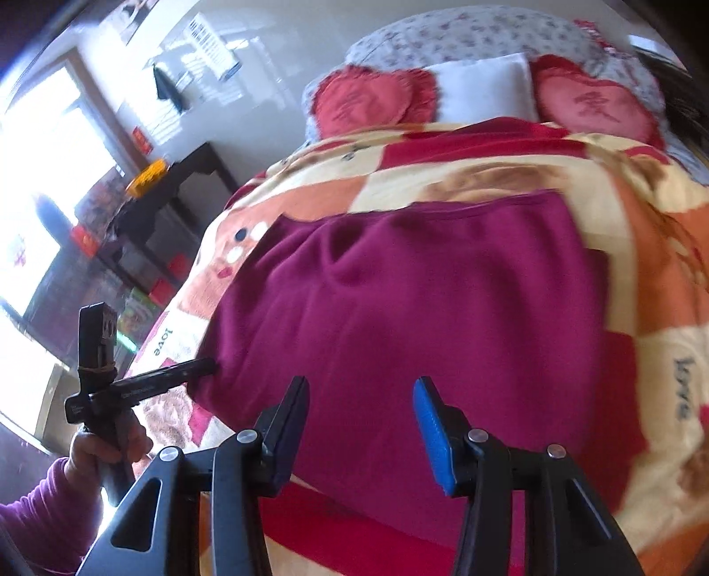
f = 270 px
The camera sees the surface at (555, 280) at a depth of 6.0 inches.
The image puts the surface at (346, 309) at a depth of 9.0 inches.
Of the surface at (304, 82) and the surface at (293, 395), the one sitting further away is the surface at (304, 82).
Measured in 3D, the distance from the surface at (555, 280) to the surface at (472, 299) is 2.6 inches.
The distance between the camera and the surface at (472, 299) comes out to 7.1 inches.
